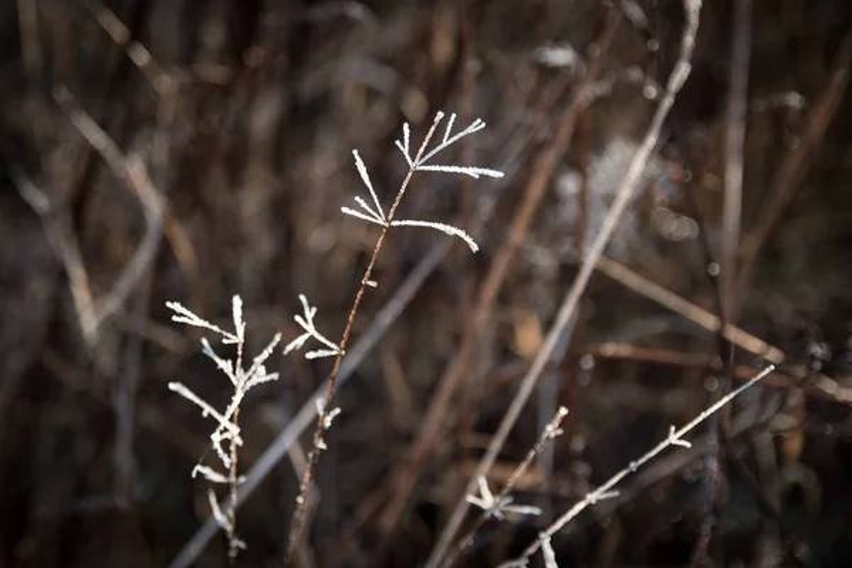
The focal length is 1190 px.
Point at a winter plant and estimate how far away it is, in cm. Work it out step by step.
Pixel: (369, 283)
Endpoints: (288, 560), (442, 112)
Span in pixels = √((442 − 288)² + (560 − 112)²) = 474 px
Actual span ≈ 13.5 cm
Depth = focal length × actual span ÷ span in pixels = 1190 × 13.5 ÷ 474 = 33.9 cm
